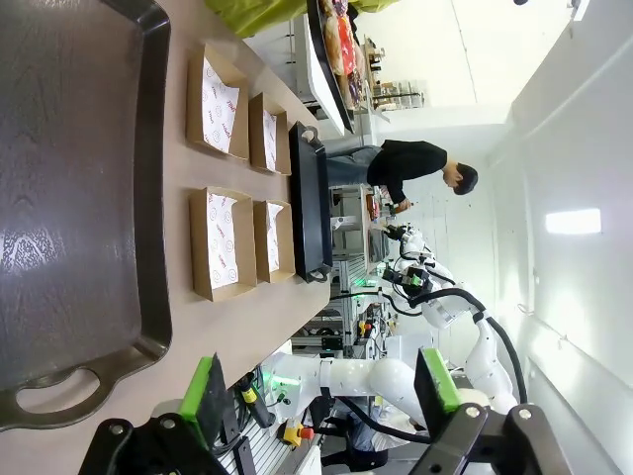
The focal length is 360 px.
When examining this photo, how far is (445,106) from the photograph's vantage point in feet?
13.14

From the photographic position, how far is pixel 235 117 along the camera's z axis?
55.1cm

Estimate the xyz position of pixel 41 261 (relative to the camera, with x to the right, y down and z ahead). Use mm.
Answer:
(-213, 15, 220)

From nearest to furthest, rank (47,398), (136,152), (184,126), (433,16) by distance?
(47,398) → (136,152) → (184,126) → (433,16)

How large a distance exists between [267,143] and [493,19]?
4.28 metres

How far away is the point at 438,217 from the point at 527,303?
1.64 metres

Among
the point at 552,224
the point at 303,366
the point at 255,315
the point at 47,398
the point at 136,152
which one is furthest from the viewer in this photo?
the point at 552,224

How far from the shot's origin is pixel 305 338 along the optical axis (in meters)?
2.51

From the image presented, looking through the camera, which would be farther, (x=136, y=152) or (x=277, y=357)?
(x=277, y=357)

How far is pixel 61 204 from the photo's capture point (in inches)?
9.55

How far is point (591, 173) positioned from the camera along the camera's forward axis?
2129 millimetres

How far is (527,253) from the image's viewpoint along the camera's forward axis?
140.45 inches

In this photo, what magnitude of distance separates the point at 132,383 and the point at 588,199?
3.05 meters

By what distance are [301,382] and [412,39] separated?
14.237ft

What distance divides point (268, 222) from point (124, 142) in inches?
12.60

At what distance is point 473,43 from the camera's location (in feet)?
11.82

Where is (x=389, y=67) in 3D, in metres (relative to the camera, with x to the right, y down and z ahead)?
(0.925, -2.202, 4.097)

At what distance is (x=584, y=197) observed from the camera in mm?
2296

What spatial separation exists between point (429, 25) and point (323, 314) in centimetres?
371.1

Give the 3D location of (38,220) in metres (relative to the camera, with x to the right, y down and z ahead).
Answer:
(-0.215, -0.017, 0.218)

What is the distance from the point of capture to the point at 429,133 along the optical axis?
4.17 m

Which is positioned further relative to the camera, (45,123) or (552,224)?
(552,224)

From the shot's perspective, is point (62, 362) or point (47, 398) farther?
point (62, 362)
